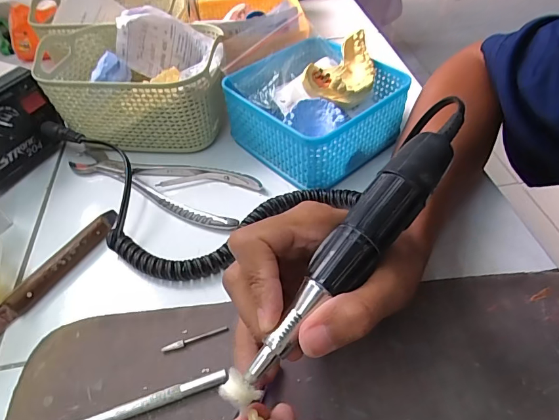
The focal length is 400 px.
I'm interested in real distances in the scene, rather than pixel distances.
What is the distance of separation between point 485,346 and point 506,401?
0.03m

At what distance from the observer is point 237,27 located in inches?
16.09

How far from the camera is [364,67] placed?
364 mm

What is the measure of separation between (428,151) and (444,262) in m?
0.12

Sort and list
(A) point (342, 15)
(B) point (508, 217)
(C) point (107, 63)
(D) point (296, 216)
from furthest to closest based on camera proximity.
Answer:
1. (A) point (342, 15)
2. (C) point (107, 63)
3. (B) point (508, 217)
4. (D) point (296, 216)

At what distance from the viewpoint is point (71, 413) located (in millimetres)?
235

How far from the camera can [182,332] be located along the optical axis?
0.873 feet

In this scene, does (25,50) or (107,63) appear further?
(25,50)

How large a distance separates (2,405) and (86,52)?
34.2 cm

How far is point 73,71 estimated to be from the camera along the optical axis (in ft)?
1.35

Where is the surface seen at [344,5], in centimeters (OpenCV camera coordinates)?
(10.1, -31.9, 61.8)

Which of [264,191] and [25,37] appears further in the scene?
[25,37]

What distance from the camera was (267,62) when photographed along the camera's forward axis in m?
0.38

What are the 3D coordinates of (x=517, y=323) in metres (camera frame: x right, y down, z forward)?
(0.157, 0.075, 0.260)

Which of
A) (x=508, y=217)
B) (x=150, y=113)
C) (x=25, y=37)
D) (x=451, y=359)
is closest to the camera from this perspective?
(x=451, y=359)

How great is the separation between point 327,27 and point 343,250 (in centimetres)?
48.7

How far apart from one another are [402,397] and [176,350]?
0.469ft

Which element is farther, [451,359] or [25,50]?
[25,50]

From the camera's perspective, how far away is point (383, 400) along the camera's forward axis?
232mm

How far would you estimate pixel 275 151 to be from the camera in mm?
349

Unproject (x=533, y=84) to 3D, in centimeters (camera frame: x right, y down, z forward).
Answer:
(20.7, -10.3, 32.3)

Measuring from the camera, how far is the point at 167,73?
384 mm

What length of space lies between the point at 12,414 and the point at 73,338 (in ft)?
0.17
